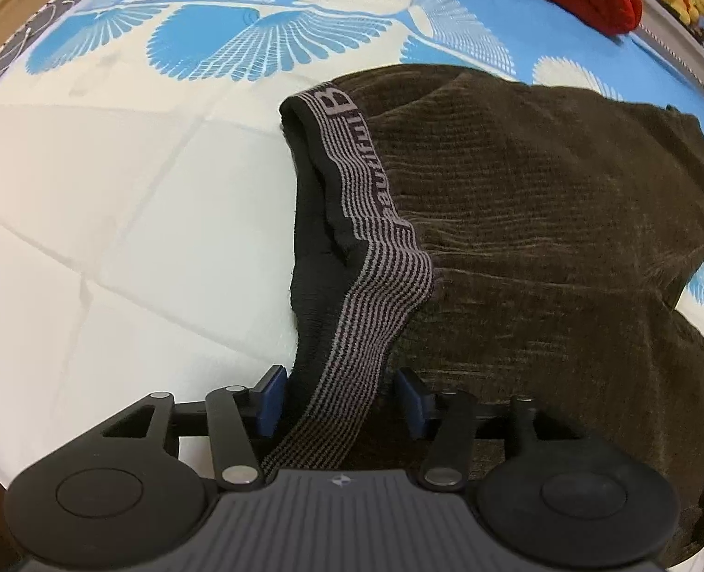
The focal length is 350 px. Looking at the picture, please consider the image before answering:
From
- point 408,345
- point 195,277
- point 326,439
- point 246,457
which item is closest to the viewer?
point 246,457

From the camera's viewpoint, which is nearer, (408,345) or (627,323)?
(408,345)

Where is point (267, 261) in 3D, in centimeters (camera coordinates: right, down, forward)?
(-5.1, -1.5, 20.3)

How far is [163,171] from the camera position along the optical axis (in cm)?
21.5

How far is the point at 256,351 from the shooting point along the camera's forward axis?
0.608ft

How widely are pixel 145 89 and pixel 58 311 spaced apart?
0.704 feet

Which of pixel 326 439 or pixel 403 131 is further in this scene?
pixel 403 131

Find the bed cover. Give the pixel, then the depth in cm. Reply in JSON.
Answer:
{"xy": [121, 213], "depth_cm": 20.2}

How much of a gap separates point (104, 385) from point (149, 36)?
0.38 meters

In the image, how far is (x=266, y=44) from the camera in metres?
0.27

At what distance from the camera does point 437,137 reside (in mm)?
217

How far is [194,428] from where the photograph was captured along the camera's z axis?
8.9 cm

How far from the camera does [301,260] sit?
18.1 cm

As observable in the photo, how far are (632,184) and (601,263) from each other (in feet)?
0.41

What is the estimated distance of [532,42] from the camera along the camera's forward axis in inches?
13.69

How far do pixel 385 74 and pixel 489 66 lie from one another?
0.17 metres

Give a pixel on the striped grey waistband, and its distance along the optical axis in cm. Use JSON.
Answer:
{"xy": [377, 278], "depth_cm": 15.3}

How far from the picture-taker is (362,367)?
14.5cm

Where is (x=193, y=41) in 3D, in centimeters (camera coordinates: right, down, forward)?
(-16.7, -26.1, 26.8)
